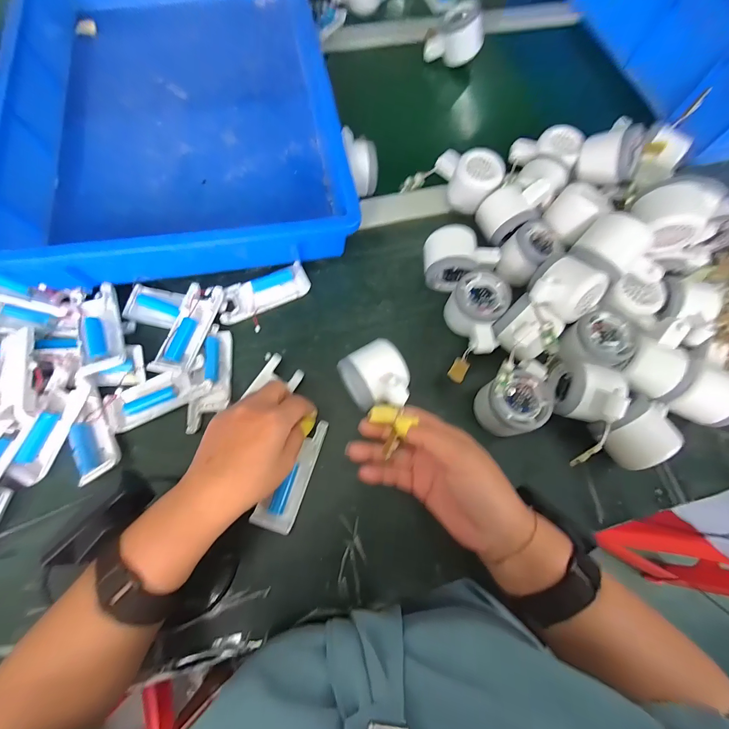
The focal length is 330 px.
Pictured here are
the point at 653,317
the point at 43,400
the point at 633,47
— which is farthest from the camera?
the point at 633,47

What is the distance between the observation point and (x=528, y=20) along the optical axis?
62.4cm

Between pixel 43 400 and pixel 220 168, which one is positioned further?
pixel 220 168

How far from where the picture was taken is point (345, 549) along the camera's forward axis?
314 mm

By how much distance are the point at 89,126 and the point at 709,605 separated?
5.185 ft

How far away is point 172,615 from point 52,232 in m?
0.42

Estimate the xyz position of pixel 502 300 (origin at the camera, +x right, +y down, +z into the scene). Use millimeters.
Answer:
(146, -67, 348)

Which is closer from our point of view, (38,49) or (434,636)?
(434,636)

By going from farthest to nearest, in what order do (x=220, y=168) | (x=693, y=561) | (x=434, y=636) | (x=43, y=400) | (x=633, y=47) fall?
(x=693, y=561)
(x=633, y=47)
(x=220, y=168)
(x=43, y=400)
(x=434, y=636)

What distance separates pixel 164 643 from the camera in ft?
0.92

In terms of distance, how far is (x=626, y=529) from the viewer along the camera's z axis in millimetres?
1063

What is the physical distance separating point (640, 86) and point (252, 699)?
86.5 centimetres

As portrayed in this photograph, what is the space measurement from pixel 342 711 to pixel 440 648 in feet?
0.24

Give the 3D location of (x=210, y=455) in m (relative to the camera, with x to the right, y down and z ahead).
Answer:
(-0.118, 0.070, 0.252)

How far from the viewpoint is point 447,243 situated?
37.8 centimetres

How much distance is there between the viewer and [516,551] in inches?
9.46

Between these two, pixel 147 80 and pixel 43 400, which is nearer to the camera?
pixel 43 400

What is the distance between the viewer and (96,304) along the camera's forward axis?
350 mm

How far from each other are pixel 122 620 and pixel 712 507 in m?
0.80

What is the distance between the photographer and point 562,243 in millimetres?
380

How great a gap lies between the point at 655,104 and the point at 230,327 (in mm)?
690

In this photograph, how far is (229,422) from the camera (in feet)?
0.86

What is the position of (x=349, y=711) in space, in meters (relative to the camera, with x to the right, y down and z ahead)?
(-0.009, 0.211, 0.201)
